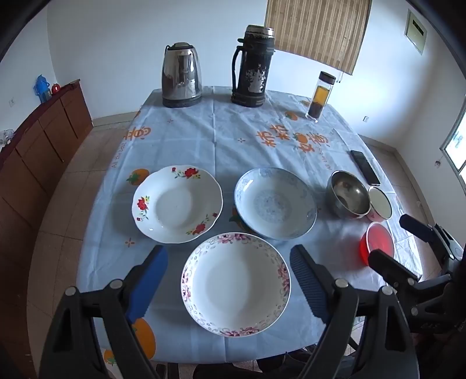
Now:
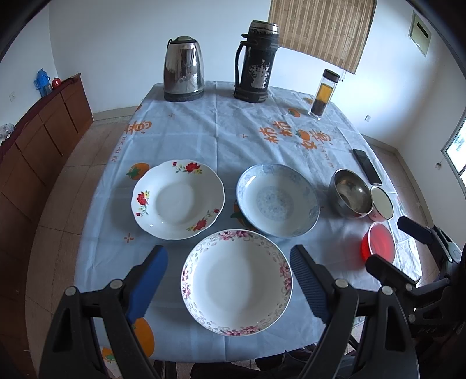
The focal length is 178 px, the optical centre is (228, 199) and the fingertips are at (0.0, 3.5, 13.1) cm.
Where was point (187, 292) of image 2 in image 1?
[187, 294]
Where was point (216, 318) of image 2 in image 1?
[216, 319]
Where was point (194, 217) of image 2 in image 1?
[194, 221]
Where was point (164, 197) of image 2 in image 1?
[163, 202]
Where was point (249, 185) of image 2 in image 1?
[247, 189]
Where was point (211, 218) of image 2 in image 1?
[210, 222]
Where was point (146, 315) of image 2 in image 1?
[146, 316]
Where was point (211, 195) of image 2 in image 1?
[210, 199]
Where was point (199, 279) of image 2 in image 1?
[198, 281]
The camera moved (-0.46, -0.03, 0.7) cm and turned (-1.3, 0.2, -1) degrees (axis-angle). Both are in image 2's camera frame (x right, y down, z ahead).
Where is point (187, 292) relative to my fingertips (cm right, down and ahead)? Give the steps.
Same point in image 1: (187, 294)
Lens distortion: too large to triangulate
Depth ≈ 23.6 cm
Right of the camera ≈ -6.0 cm
Down from the camera ≈ 13.9 cm
Offset = (right, down, depth) − fingertips = (-6.0, 13.9, 23.6) − (0.0, 3.5, 13.1) = (-6.0, 10.4, 10.5) cm
If I closed now, would that point be between the fingertips? no
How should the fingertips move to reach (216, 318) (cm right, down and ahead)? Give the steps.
Same point in image 1: (216, 319)
Lens distortion: too large to triangulate
Depth ≈ 22.7 cm
Right of the camera ≈ -1.7 cm
Down from the camera ≈ 18.1 cm
Offset = (right, down, depth) − fingertips = (-1.7, 18.1, 22.7) − (0.0, 3.5, 13.1) = (-1.7, 14.6, 9.6) cm
If I closed now, would that point be between the fingertips? no
